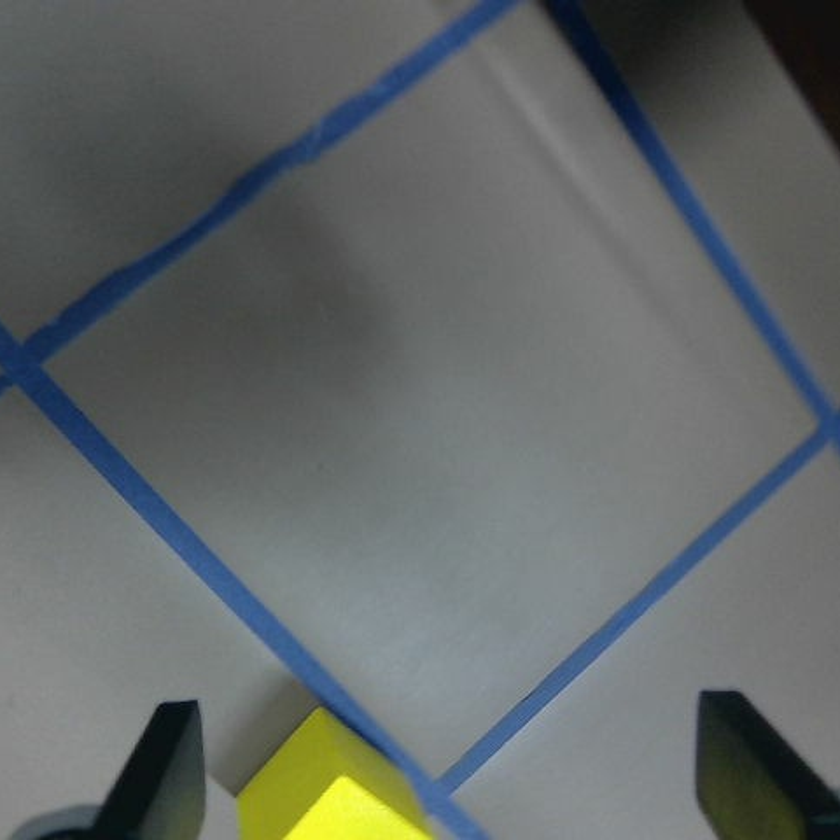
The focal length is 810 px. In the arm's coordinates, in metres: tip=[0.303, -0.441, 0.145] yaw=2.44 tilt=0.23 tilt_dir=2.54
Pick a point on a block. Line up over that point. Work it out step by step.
Block: pixel (328, 786)
Spot straight below the gripper: (328, 543)
Offset right in the image ≈ -0.007 m
Offset up in the image ≈ -0.075 m
Image right, in the arm's axes = (cos(yaw), sin(yaw)) = (cos(2.44), sin(2.44)) = (-0.764, 0.645)
Image up, in the arm's axes = (-sin(yaw), cos(yaw)) = (-0.645, -0.764)
Move = offset right · image right + offset up · image up = -0.007 · (-0.764, 0.645) + (-0.075) · (-0.645, -0.764) = (0.054, 0.053) m
New position = tip + move = (0.303, -0.441) + (0.054, 0.053) = (0.357, -0.388) m
Length of the move = √(0.054² + 0.053²) = 0.076 m
Already lined up (within 0.02 m)? 0.076 ≥ 0.02, so no
